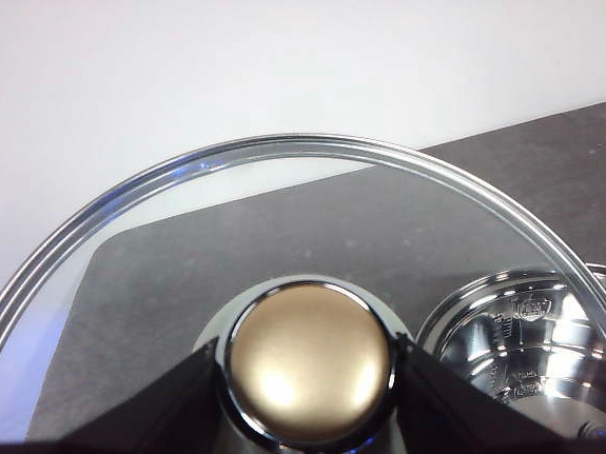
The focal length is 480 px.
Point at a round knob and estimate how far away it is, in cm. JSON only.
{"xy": [311, 363], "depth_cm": 10.5}
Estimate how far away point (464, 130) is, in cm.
83.1
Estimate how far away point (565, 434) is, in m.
0.425
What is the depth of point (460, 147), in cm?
84.3
